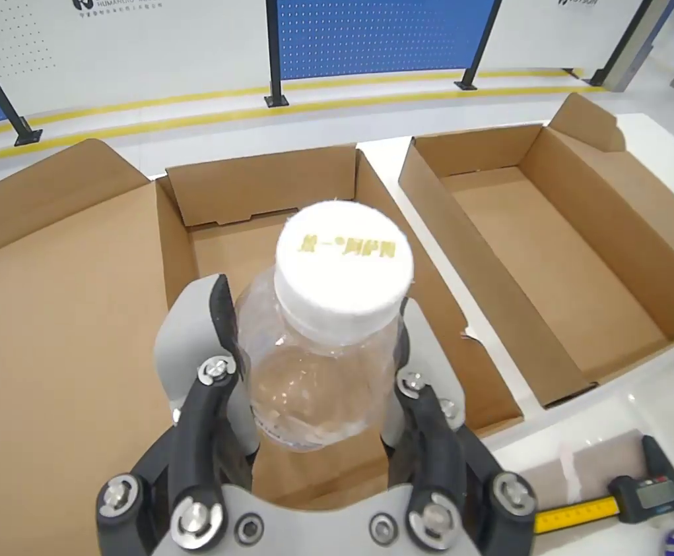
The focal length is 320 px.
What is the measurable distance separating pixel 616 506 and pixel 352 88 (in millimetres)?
2583

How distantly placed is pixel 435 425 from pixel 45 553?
0.785 feet

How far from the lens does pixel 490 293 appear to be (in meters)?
0.312

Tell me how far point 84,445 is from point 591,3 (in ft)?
12.374

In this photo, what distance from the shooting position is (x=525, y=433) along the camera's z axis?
17.0 cm

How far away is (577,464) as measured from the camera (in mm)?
252

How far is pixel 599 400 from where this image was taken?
7.61 inches

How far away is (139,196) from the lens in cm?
29.9

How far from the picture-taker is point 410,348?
0.104m

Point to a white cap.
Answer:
(343, 272)

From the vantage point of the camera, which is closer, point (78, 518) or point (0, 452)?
point (78, 518)

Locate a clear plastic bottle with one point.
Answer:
(318, 364)

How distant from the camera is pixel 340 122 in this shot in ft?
6.772

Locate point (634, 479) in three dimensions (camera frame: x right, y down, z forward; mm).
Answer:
(247, 165, 234)

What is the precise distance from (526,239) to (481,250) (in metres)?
0.143

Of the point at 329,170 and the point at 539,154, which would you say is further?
the point at 539,154

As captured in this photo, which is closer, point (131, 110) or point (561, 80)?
point (131, 110)

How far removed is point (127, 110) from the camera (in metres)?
1.927

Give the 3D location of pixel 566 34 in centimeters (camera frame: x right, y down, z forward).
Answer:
(183.0, -194.9, 255.3)
